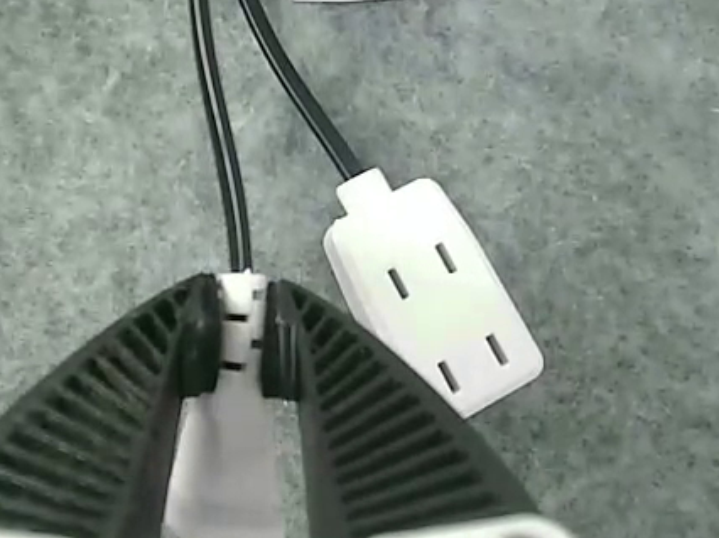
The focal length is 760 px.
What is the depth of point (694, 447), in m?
0.177
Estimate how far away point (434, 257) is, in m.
0.168
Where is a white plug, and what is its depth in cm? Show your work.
Pixel: (419, 280)
Edges: (358, 177), (487, 404)
Apparent span = √((487 - 358)² + (404 - 177)²) = 261 px
Real span ≈ 5.6 cm
Depth = focal length · real span / apparent span = 760 · 5.6 / 261 = 16.3 cm
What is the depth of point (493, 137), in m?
0.193
